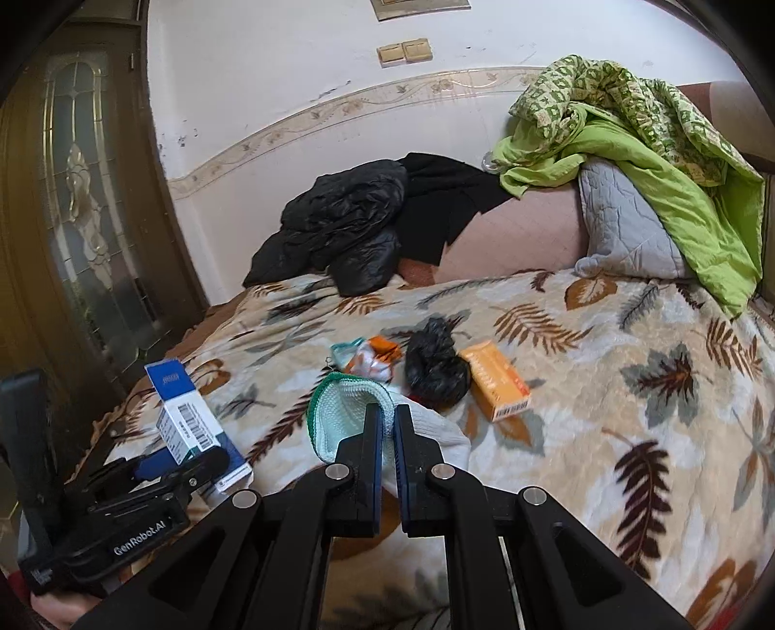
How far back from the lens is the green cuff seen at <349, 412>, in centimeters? It's roughly 13.6 cm from the lens.
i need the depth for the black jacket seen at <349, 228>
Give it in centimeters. 66.4 cm, roughly.
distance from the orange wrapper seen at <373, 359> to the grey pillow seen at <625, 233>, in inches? About 21.4 in.
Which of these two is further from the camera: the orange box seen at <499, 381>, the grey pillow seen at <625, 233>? That's the grey pillow.
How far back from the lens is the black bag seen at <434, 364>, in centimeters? It's about 30.3 cm away.
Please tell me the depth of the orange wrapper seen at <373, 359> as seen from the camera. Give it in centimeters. Depth: 33.3 cm.
